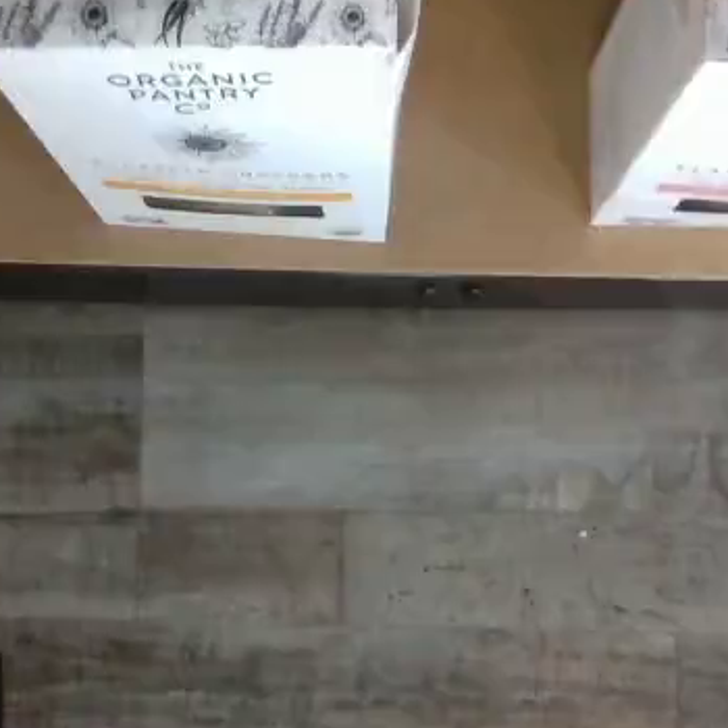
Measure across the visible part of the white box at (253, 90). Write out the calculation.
Physical size ≈ 12.0 cm
Edges: (3, 90), (402, 90)
Apparent size = 402 - 3 = 399 px
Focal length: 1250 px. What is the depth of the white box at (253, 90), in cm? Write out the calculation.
Distance = focal length * physical size / apparent size = 1250 * 12.0 / 399 = 37.6 cm
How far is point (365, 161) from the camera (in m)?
0.424
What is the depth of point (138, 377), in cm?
59.9
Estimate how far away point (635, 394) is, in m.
0.582
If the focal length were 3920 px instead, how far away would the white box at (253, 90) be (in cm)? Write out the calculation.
Distance = focal length * physical size / apparent size = 3920 * 12.0 / 399 = 117.9 cm
